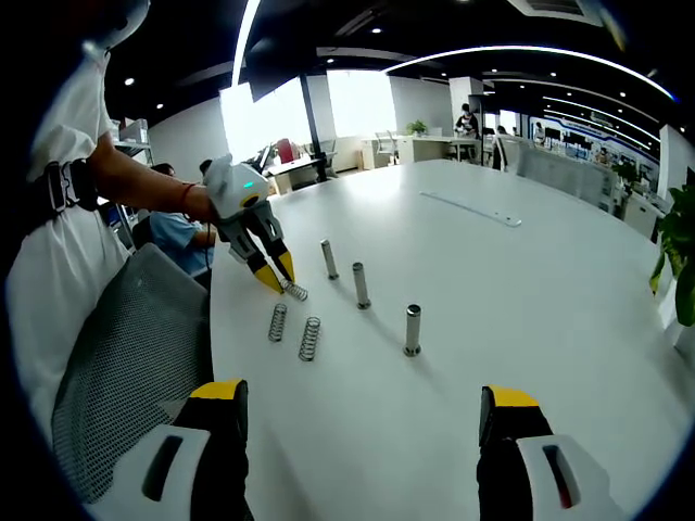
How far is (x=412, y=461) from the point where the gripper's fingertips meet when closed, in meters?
0.087

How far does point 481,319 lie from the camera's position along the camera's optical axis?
0.756 ft

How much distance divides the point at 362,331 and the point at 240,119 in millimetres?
4549

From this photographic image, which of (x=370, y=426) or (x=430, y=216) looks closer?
(x=370, y=426)

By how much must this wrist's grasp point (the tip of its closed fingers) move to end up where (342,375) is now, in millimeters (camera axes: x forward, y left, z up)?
(79, 18, -31)

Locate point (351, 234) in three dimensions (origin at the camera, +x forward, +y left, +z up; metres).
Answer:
(0.441, 0.011, 0.081)

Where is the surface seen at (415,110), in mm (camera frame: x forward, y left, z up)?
(4306, -1389, 3975)

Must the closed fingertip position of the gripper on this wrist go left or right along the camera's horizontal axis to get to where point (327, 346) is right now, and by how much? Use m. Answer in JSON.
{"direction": "left", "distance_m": 0.035}

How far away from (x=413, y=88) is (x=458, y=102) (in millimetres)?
1228

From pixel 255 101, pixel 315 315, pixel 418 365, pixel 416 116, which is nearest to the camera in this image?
pixel 418 365

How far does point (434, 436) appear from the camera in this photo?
14.2 cm

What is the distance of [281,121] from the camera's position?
339.7cm

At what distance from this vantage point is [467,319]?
23.4 centimetres

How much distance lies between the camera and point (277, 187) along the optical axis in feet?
10.697

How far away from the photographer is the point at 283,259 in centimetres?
31.8

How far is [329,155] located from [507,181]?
1909mm

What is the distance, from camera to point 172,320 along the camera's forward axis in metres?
0.240

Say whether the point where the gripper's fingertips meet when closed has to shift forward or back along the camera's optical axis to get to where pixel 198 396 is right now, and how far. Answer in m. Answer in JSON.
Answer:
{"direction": "back", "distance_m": 0.049}

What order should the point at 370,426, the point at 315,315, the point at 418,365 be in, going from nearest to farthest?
the point at 370,426 → the point at 418,365 → the point at 315,315

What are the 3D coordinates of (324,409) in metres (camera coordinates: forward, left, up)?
(0.177, 0.029, -0.116)

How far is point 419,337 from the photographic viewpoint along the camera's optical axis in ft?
0.748

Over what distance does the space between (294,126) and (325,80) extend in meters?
1.242

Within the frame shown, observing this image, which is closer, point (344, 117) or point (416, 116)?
point (344, 117)

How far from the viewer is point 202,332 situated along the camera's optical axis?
0.934 feet

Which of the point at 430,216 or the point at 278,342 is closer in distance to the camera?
the point at 278,342

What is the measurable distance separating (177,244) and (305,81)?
93.9 centimetres

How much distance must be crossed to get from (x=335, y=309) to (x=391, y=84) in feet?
18.633
